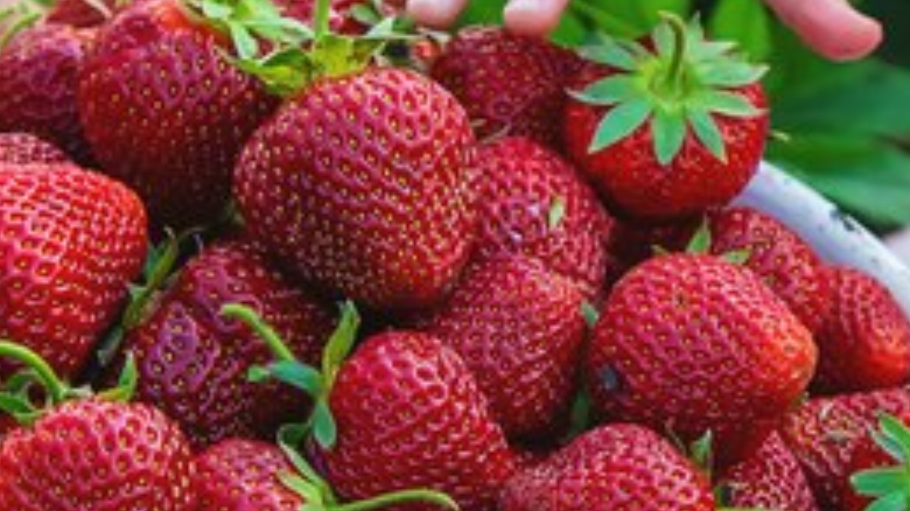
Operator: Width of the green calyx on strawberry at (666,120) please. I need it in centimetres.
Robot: 3.2 cm.
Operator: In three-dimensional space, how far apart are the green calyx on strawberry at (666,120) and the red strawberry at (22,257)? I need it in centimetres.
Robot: 10.5 cm.
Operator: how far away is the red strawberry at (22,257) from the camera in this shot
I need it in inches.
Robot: 25.3 in.
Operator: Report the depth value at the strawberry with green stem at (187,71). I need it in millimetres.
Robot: 670 mm.
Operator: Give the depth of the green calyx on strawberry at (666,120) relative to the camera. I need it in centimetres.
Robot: 67.9 cm.
